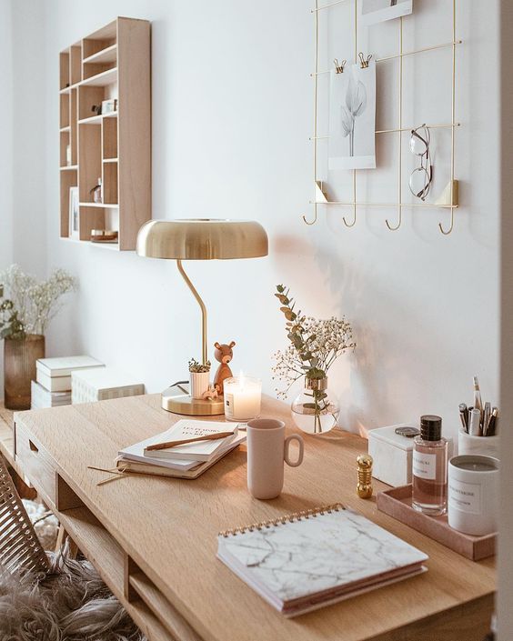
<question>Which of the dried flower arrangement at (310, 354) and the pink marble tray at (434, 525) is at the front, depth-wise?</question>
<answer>Should be the pink marble tray.</answer>
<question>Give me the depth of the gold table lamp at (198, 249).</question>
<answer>Approximately 1.8 m.</answer>
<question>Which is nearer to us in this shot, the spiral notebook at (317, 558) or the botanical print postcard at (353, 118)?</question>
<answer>The spiral notebook.</answer>
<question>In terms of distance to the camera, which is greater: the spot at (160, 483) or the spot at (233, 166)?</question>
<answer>The spot at (233, 166), I'd say.</answer>
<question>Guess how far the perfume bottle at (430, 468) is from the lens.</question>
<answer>About 1.4 m.</answer>
